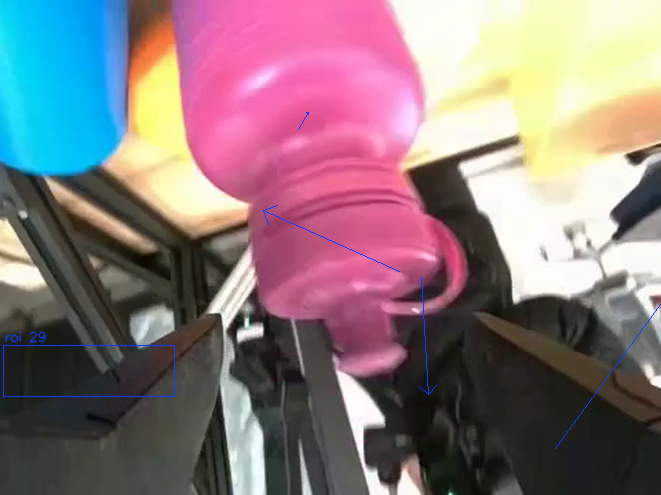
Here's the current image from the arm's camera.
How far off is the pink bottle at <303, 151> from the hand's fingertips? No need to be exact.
Roughly 0.05 meters.
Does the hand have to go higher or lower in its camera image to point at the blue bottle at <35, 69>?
The answer is up.
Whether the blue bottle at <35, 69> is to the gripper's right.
No
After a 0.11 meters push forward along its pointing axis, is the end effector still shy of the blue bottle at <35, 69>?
No
